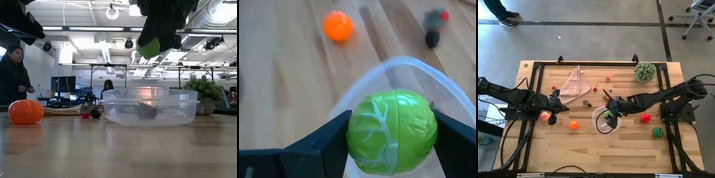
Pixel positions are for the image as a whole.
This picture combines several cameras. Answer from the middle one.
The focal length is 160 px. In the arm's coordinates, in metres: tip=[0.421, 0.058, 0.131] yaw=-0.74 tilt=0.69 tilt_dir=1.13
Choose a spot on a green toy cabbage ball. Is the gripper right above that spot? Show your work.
Green toy cabbage ball: pixel (391, 131)
Spot straight below the gripper: (393, 116)
Gap right in the image ≈ 0.004 m
Gap up in the image ≈ -0.011 m
Image right, in the arm's axes = (cos(yaw), sin(yaw)) = (cos(-0.74), sin(-0.74)) = (0.738, -0.674)
Image up, in the arm's axes = (-sin(yaw), cos(yaw)) = (0.674, 0.738)
Move = gap right × image right + gap up × image up = 0.004 × (0.738, -0.674) + (-0.011) × (0.674, 0.738) = (-0.004, -0.011) m
New position = tip + move = (0.421, 0.058) + (-0.004, -0.011) = (0.417, 0.047) m
Length of the move = √((-0.004)² + (-0.011)²) = 0.012 m
Lined up (within 0.02 m)? 0.012 < 0.02, so yes
